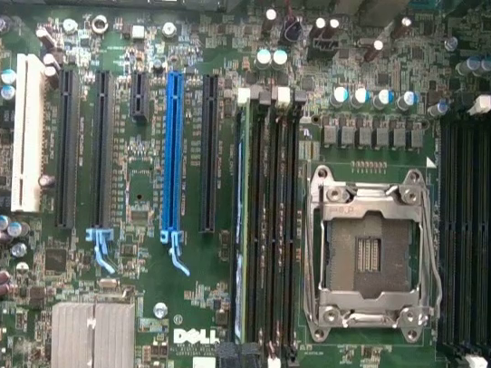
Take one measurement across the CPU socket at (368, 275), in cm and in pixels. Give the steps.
Actual span ≈ 8.5 cm
Edges: (368, 327), (369, 183)
Span in the image = √((369 - 368)² + (327 - 183)²) = 144 px
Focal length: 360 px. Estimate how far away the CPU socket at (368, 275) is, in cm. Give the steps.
Depth = focal length × actual span / span in the image = 360 × 8.5 / 144 = 21.2 cm
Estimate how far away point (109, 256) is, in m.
0.21
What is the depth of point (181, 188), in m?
0.21
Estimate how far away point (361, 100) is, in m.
0.21
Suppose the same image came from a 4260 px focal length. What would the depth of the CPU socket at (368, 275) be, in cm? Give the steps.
Depth = focal length × actual span / span in the image = 4260 × 8.5 / 144 = 251.5 cm
